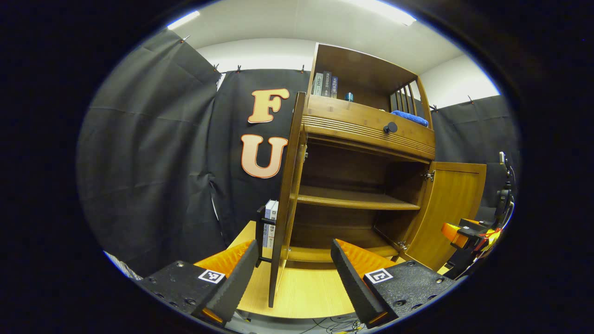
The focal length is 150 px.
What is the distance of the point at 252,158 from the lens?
3.203 feet

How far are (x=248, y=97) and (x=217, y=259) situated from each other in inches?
44.86

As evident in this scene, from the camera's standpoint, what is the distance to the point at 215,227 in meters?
0.934

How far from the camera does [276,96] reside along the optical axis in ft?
3.063

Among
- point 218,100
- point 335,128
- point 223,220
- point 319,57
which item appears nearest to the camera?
point 335,128

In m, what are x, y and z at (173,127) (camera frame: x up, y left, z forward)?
(0.262, 0.683, 0.585)

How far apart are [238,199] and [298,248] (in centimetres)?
67.1

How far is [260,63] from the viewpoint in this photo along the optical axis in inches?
36.95

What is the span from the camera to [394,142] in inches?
16.56

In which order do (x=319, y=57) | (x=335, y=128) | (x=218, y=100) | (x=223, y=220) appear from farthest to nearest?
(x=223, y=220), (x=218, y=100), (x=319, y=57), (x=335, y=128)

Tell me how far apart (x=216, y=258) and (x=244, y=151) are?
37.94 inches

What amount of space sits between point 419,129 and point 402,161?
267 millimetres

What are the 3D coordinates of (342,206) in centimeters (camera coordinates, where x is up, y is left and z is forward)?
(-13.6, -14.7, 44.5)

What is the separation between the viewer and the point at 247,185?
1.021m

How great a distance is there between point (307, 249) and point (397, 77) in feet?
3.615

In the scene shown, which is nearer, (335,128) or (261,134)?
(335,128)

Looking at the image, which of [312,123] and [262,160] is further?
[262,160]

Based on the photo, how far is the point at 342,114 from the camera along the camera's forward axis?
0.426 metres

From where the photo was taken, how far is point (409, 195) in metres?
0.537

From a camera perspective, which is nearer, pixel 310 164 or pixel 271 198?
pixel 310 164

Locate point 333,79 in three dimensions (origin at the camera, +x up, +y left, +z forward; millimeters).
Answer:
(504, -184, 594)

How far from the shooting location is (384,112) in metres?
0.423

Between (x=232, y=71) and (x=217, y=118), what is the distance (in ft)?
1.728
